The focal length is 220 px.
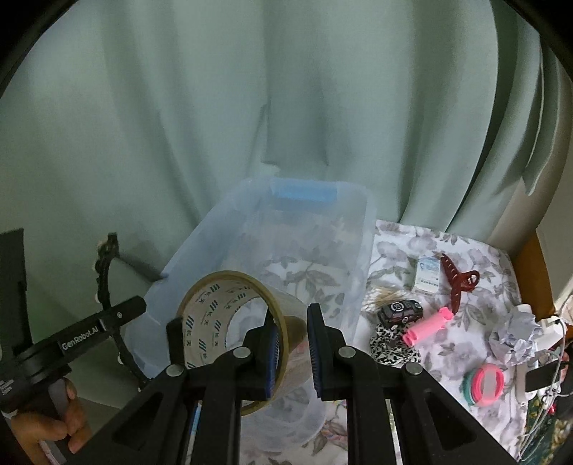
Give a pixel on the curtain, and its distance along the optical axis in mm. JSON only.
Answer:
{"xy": [251, 89], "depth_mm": 293}

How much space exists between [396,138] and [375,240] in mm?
203

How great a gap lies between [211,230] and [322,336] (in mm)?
239

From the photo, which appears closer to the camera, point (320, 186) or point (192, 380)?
point (192, 380)

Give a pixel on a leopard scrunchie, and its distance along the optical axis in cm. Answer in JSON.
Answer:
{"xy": [390, 347], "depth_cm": 25.0}

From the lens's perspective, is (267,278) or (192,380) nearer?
(192,380)

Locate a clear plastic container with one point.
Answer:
[362,229]

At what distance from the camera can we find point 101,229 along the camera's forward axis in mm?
256

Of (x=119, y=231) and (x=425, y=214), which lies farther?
(x=425, y=214)

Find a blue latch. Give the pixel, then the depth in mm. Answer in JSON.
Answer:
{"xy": [304, 191], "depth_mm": 309}

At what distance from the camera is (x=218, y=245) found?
0.999ft

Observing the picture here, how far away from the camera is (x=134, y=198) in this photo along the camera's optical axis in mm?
295

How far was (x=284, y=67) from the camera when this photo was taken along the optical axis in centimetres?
24.4

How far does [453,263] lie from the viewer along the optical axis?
319mm

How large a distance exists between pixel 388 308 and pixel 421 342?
0.298ft

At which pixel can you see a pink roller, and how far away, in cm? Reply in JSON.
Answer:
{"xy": [428, 326], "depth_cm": 24.4}

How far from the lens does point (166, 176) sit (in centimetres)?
34.2

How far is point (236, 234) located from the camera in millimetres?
338

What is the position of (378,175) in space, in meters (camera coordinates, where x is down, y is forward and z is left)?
(-0.138, 0.360, -0.160)

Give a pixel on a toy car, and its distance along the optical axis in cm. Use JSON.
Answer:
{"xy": [399, 311], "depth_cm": 26.3}

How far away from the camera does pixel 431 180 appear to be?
0.998ft

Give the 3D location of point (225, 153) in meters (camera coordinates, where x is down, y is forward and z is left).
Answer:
(-0.176, 0.357, 0.115)

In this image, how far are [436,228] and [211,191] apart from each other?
47.4 centimetres
